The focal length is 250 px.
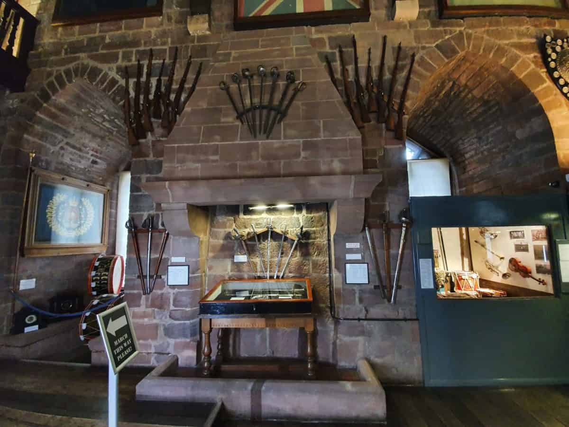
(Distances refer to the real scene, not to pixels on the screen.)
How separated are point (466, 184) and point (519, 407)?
10.5 ft

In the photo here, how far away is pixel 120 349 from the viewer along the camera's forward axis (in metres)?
1.47

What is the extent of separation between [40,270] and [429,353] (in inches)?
203

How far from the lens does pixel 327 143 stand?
107 inches

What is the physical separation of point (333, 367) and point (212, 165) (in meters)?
2.59

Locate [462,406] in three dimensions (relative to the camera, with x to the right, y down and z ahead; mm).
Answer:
(1605, 1738, 2277)

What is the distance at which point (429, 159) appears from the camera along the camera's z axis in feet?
16.1

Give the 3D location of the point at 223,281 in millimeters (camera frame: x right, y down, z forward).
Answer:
(-721, 799, 2988)

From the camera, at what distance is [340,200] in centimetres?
259

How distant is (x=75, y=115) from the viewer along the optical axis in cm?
366

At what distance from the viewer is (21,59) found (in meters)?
3.39

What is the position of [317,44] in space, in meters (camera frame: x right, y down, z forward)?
(0.41, -2.07, 3.11)

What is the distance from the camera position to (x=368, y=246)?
2.82 m

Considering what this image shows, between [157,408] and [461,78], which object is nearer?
[157,408]

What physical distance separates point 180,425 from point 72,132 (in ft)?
13.8

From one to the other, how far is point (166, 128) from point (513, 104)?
422 centimetres

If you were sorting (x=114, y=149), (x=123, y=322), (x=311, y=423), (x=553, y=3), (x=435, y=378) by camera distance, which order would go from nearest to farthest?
(x=123, y=322) → (x=311, y=423) → (x=435, y=378) → (x=553, y=3) → (x=114, y=149)

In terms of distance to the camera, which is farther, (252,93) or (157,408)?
(252,93)

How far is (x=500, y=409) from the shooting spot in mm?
2221

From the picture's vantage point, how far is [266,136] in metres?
2.79

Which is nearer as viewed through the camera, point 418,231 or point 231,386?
point 231,386

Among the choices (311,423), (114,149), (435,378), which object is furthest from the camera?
(114,149)

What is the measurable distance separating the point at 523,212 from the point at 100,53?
5.48 meters
